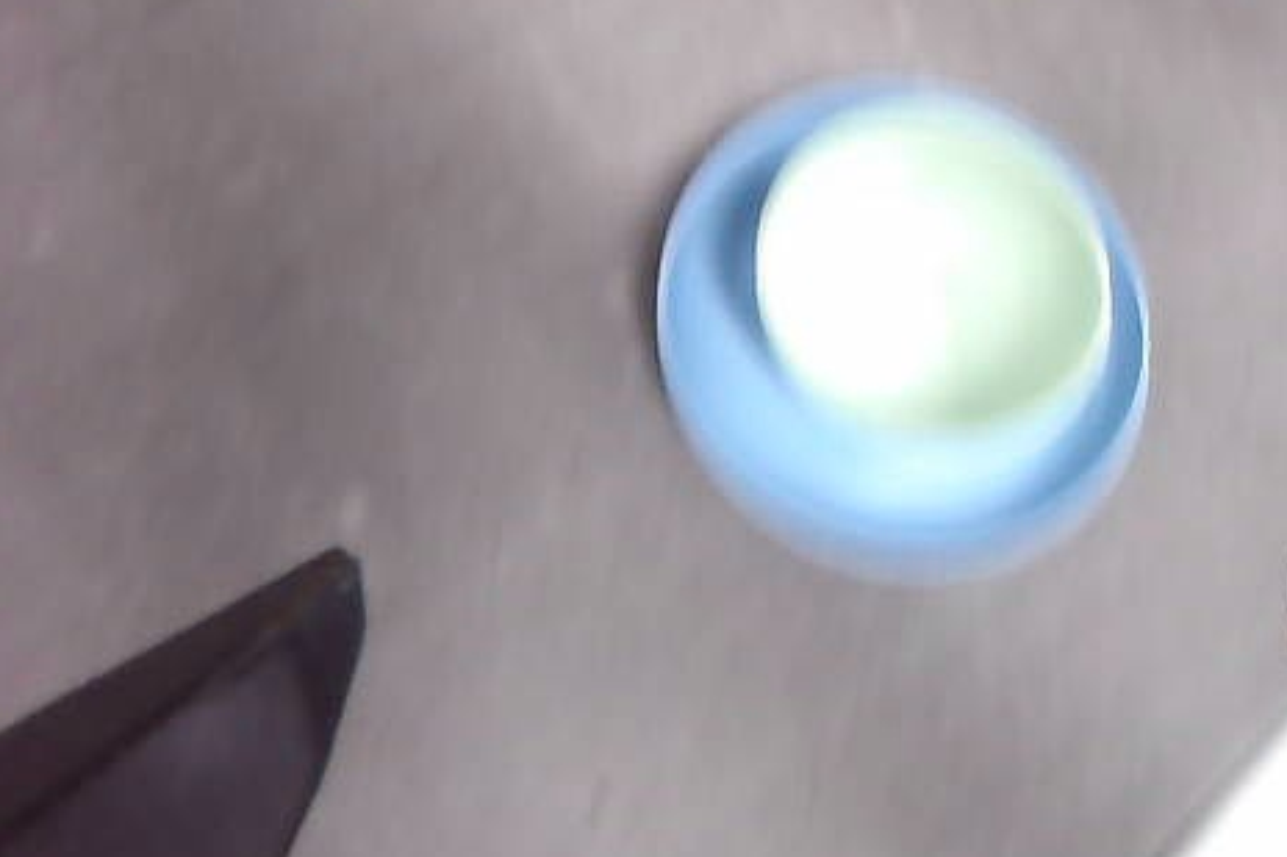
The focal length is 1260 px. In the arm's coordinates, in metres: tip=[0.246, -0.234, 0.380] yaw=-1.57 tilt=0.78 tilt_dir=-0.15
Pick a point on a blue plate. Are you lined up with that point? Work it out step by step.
Blue plate: pixel (847, 495)
Going straight down, the gripper lands at: (692, 759)
Gap right in the picture ~ 0.055 m
Gap up in the picture ~ 0.094 m
Picture right, in the arm's axes = (cos(yaw), sin(yaw)) = (cos(-1.57), sin(-1.57)) = (0.001, -1.000)
Picture up, in the arm's axes = (-sin(yaw), cos(yaw)) = (1.000, 0.001)
Move = gap right * picture right + gap up * picture up = 0.055 * (0.001, -1.000) + 0.094 * (1.000, 0.001) = (0.094, -0.055) m
New position = tip + move = (0.246, -0.234) + (0.094, -0.055) = (0.340, -0.289) m
Length of the move = sqrt(0.094**2 + (-0.055)**2) = 0.109 m
Lined up (within 0.02 m)? 0.109 >= 0.02, so no
